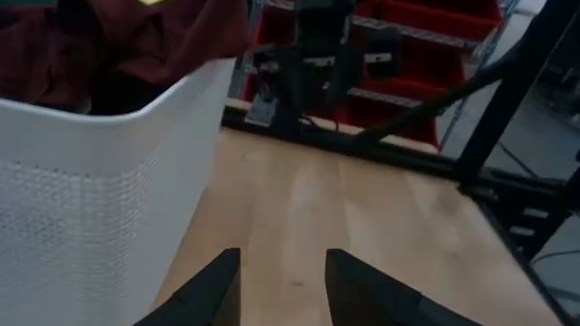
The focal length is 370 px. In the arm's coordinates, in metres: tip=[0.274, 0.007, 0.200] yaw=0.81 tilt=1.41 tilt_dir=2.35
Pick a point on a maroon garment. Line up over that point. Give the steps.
Maroon garment: pixel (106, 49)
Where the gripper would land: below the picture
Error right in the picture: about -0.107 m
Error up in the picture: about 0.159 m
Picture right, in the arm's axes = (cos(yaw), sin(yaw)) = (cos(0.81), sin(0.81)) = (0.689, 0.724)
Picture up, in the arm's axes = (-sin(yaw), cos(yaw)) = (-0.724, 0.689)
Move = error right * picture right + error up * picture up = -0.107 * (0.689, 0.724) + 0.159 * (-0.724, 0.689) = (-0.189, 0.032) m
Target = tip + move = (0.274, 0.007) + (-0.189, 0.032) = (0.085, 0.039) m
Length of the move = sqrt((-0.189)^2 + 0.032^2) = 0.192 m
Lined up before the move (within 0.02 m)? 0.192 >= 0.02, so no
